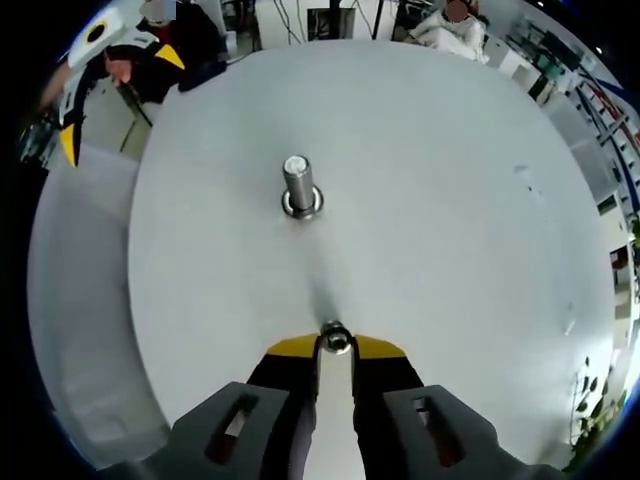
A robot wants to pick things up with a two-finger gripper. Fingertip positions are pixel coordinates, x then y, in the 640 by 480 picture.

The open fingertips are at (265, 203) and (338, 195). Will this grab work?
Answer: Yes

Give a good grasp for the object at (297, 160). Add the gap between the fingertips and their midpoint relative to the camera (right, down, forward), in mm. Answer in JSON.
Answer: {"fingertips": [[266, 194], [335, 186]], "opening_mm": 54, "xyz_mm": [-20, -42, 157]}

